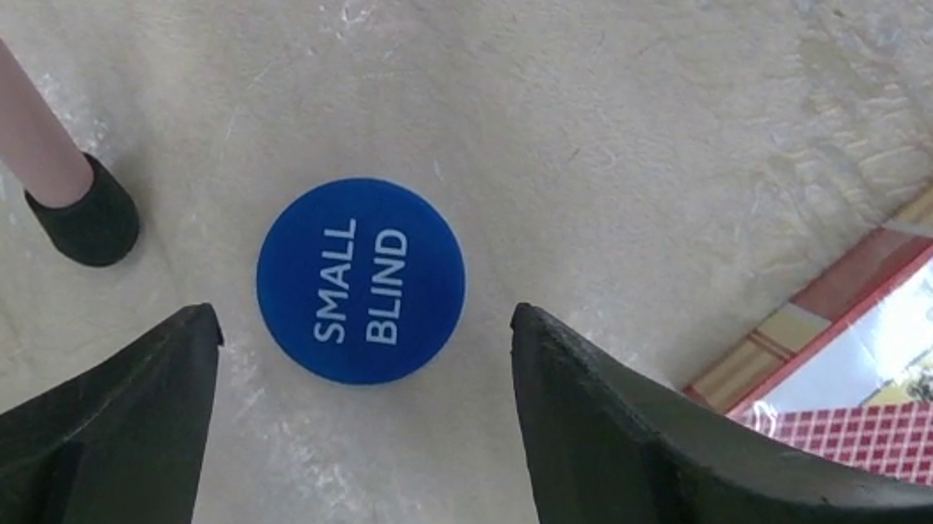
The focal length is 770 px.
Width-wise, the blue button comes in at 0.048 m.
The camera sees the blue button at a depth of 0.178 m.
